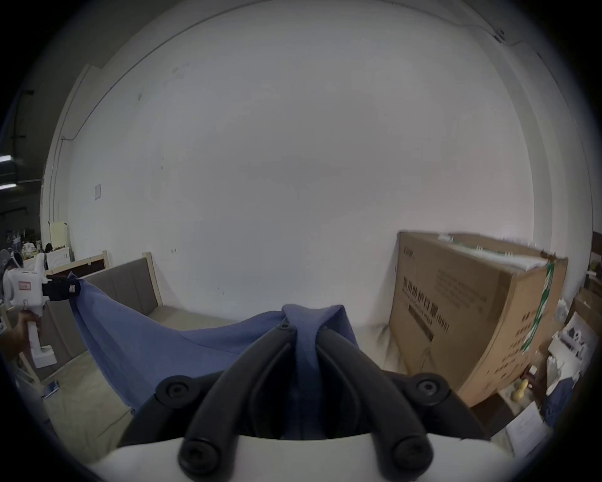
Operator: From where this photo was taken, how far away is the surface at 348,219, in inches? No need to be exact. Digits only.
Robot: 31
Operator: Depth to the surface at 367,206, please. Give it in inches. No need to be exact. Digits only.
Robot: 30
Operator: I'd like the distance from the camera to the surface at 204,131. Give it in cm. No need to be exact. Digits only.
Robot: 78
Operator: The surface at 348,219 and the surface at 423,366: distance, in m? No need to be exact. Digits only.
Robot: 0.66
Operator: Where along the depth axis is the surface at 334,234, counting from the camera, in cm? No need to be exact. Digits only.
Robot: 80
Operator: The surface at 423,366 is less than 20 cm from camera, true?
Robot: No
